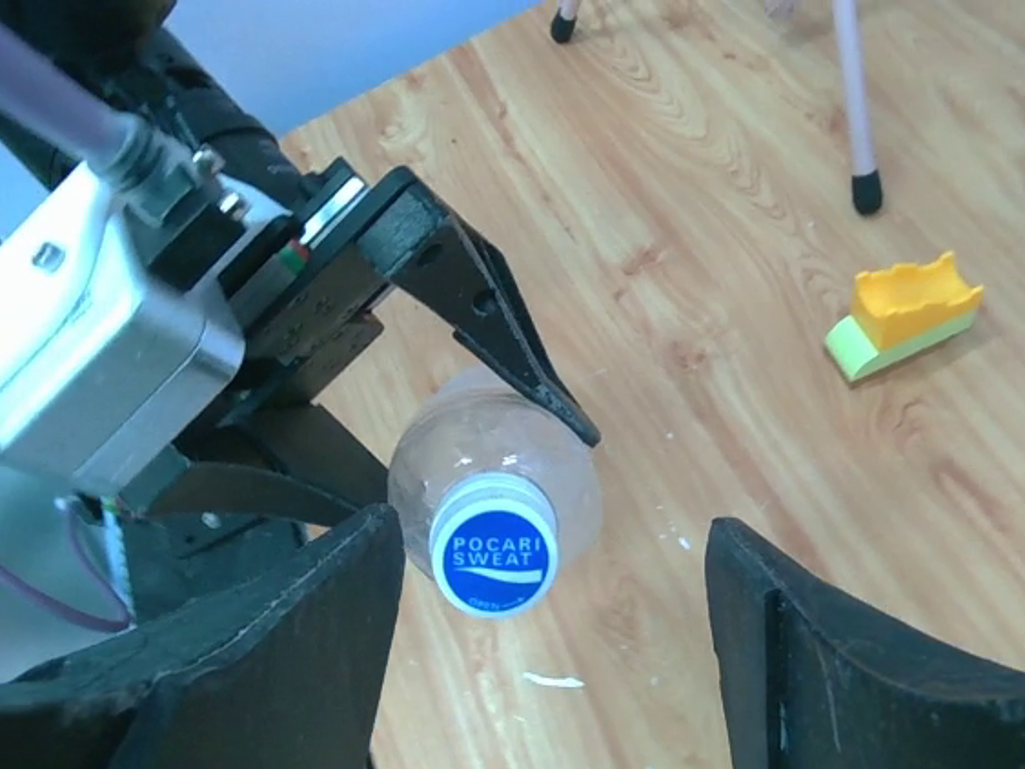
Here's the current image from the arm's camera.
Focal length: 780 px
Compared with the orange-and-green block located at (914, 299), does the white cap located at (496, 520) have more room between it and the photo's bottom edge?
no
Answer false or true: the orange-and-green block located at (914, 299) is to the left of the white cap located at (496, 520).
false
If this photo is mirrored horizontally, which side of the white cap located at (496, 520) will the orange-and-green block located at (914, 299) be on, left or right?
left
